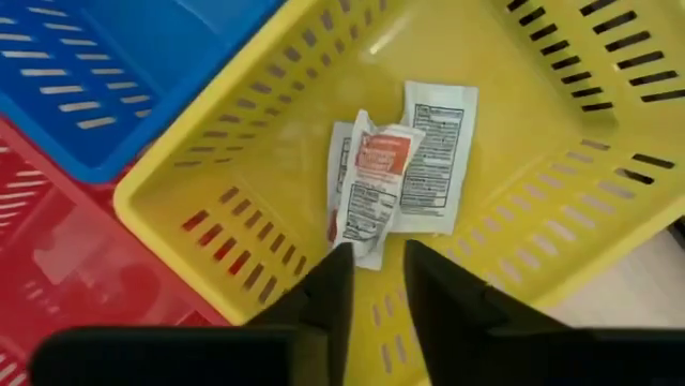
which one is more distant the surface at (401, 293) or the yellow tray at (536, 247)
The surface at (401, 293)
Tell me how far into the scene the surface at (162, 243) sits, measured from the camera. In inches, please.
~4.1 inches
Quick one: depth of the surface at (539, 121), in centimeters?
~14.0 centimeters
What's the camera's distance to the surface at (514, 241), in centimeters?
~12.7 centimeters
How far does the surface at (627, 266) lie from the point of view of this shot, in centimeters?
~15.7 centimeters
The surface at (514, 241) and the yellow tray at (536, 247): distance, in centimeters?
~1.0 centimeters
